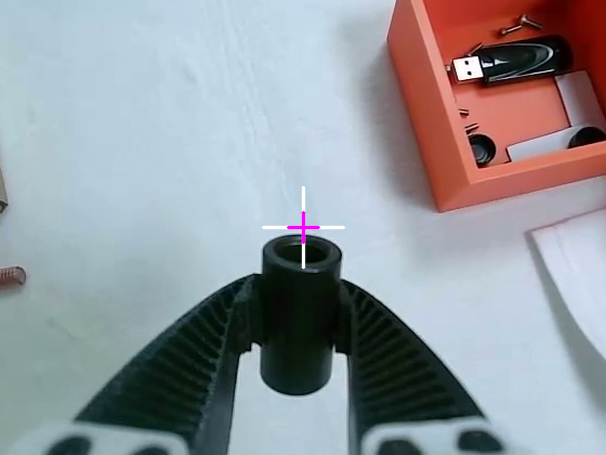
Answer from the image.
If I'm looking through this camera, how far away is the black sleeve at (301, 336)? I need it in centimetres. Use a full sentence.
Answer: The picture puts the black sleeve at (301, 336) at a depth of 13.2 centimetres.
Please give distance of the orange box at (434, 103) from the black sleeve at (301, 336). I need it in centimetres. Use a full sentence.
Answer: As the crow flies, the orange box at (434, 103) to the black sleeve at (301, 336) is 12.9 centimetres.
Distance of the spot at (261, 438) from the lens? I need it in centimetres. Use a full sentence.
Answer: In camera coordinates, the spot at (261, 438) has a depth of 22.1 centimetres.
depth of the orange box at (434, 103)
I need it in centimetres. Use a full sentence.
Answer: The estimated depth of the orange box at (434, 103) from the camera is 21.2 centimetres.
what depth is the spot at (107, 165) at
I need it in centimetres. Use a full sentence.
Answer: Looking through the camera, the spot at (107, 165) is about 25.3 centimetres away.
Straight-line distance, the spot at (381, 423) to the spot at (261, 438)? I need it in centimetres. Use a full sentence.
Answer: The segment joining the spot at (381, 423) and the spot at (261, 438) has a length of 15.3 centimetres.
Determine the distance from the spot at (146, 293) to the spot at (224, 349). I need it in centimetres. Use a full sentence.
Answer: The segment joining the spot at (146, 293) and the spot at (224, 349) has a length of 14.4 centimetres.
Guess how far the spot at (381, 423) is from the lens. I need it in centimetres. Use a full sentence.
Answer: Relative to the camera, the spot at (381, 423) sits at a depth of 8.5 centimetres.
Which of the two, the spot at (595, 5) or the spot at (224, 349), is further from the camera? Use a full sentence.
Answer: As for the spot at (595, 5) and the spot at (224, 349), the farther away is the spot at (595, 5).
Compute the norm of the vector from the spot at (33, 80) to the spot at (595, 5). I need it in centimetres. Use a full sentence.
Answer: The direct distance between the spot at (33, 80) and the spot at (595, 5) works out to 29.0 centimetres.
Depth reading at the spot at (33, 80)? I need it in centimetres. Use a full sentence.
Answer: The estimated depth of the spot at (33, 80) from the camera is 26.5 centimetres.
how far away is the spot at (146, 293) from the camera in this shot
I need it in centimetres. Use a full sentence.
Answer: From the viewpoint of this photo, the spot at (146, 293) is 23.8 centimetres away.
